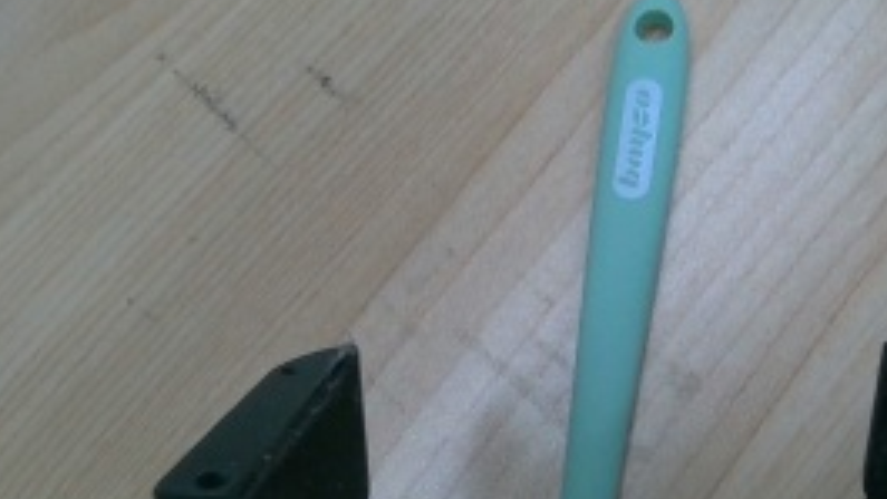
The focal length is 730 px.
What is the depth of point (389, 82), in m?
0.157
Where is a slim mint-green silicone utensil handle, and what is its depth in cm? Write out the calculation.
Pixel: (630, 306)
Opposite edges: (578, 368), (641, 376)
Size in pixels = √((641 - 578)² + (376 - 368)²) = 64 px
Physical size ≈ 1.2 cm
Distance = focal length × physical size / size in pixels = 730 × 1.2 / 64 = 13.7 cm
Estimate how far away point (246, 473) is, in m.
0.067
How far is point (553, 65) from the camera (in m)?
0.152
